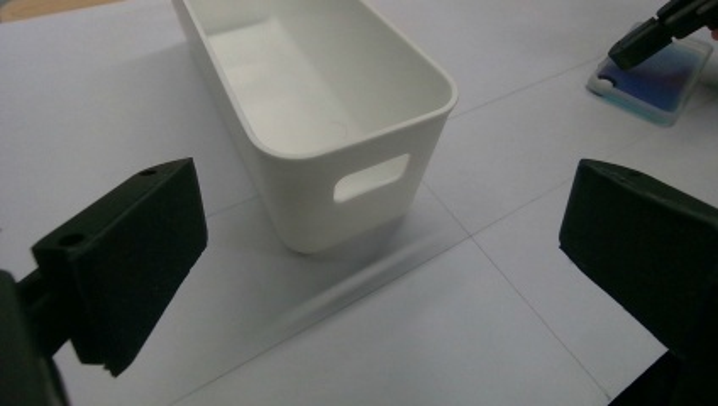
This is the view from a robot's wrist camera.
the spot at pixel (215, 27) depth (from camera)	34.3 centimeters
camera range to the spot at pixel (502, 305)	20.8 centimeters
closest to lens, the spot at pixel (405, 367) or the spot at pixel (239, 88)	the spot at pixel (405, 367)
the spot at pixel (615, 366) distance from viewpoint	19.2 centimeters
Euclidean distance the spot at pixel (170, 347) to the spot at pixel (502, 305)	17.9 centimeters
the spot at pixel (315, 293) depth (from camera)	20.6 centimeters
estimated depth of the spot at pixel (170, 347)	18.5 centimeters
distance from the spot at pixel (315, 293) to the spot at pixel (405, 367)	6.1 centimeters
